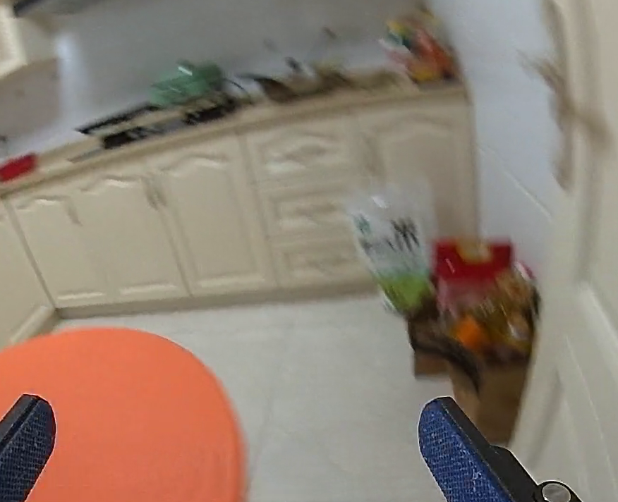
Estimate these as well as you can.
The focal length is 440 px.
[request] The surface at (x=496, y=436) or the surface at (x=258, y=421): which one is nearer the camera?
[reply] surface at (x=496, y=436)
[request] The surface at (x=138, y=99) or the surface at (x=384, y=213): which one is nearer the camera?
[reply] surface at (x=384, y=213)
[request] The surface at (x=231, y=190) or the surface at (x=146, y=75): which one is nearer the camera?
[reply] surface at (x=231, y=190)
[request] Give me the depth of the surface at (x=248, y=180). (Unit: metres)
[reply] 1.56
[request] I'm wondering how far the surface at (x=146, y=75) is from the surface at (x=384, y=213). (Unit: metres)
[reply] 1.31
[request] How far apart, point to point, are the surface at (x=496, y=436) and the surface at (x=258, y=421), in metres?
[reply] 0.70
